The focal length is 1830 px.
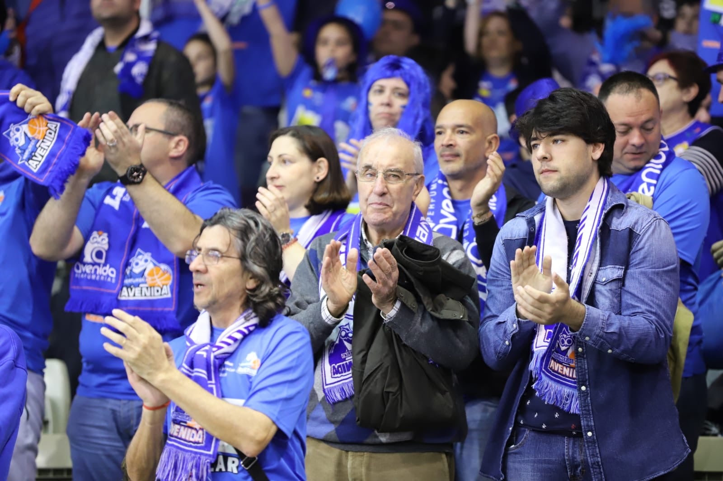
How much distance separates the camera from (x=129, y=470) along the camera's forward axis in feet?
18.4

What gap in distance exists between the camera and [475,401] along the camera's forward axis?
6965 mm

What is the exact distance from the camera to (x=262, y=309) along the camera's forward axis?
5.66 meters

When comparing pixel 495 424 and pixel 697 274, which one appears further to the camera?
pixel 697 274

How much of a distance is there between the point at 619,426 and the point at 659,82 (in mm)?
3883

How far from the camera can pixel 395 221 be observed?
6.64m

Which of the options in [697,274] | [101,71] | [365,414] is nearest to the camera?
[365,414]

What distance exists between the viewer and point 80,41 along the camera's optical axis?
12.2 m

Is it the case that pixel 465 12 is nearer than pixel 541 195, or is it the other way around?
pixel 541 195

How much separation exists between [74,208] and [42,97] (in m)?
0.53

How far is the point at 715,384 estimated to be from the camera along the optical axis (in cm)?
920

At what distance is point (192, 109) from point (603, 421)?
3700mm

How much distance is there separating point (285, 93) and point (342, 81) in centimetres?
84

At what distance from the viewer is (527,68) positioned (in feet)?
39.3

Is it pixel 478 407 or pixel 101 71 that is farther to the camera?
pixel 101 71

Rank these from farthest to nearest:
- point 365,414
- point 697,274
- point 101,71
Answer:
1. point 101,71
2. point 697,274
3. point 365,414

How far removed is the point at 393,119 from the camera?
28.9 ft

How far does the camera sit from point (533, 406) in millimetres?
5977

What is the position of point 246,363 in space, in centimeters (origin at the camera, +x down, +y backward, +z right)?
(37, -549, -35)

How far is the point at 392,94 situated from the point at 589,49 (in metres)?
3.51

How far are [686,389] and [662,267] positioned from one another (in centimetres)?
161

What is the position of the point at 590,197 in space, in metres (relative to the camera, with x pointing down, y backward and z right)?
(-0.14, -6.08, 0.76)

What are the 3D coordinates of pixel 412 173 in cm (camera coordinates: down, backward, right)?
(-25, -675, 19)
